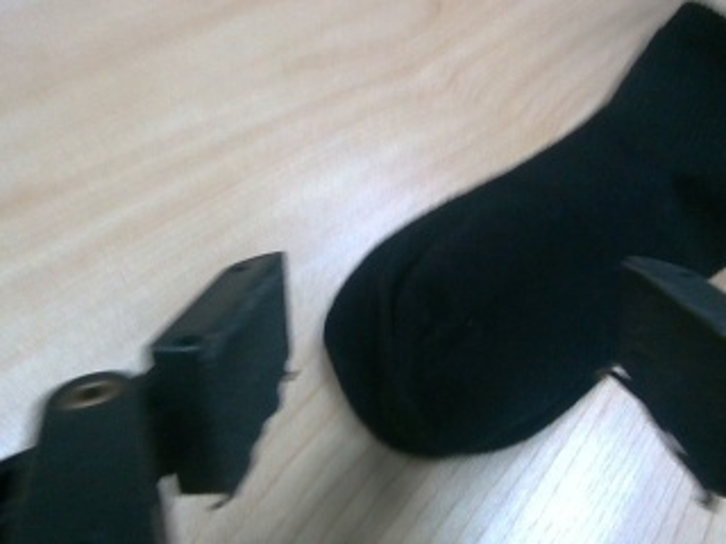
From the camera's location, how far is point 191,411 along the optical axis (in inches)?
2.75

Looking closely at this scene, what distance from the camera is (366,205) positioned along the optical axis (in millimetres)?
178

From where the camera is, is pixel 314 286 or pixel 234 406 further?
pixel 314 286

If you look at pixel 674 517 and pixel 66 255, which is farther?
pixel 66 255

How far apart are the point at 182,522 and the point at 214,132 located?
0.130 metres

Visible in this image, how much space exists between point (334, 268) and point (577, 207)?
0.090m

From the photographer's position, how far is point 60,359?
0.141 metres

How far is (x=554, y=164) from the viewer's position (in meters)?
0.189

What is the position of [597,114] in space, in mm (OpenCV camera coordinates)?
(104, -70, 208)

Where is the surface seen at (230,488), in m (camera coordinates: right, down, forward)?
(-0.019, 0.032, 0.075)

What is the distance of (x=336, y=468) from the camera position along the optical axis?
0.437 feet

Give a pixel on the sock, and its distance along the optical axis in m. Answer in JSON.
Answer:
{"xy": [473, 341], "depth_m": 0.147}

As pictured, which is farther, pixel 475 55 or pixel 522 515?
pixel 475 55

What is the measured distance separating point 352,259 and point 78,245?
84mm

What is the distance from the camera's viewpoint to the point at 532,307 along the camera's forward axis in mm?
154

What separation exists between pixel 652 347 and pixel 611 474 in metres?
0.078

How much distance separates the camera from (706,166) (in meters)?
0.187

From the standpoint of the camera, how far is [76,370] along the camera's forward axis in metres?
0.140
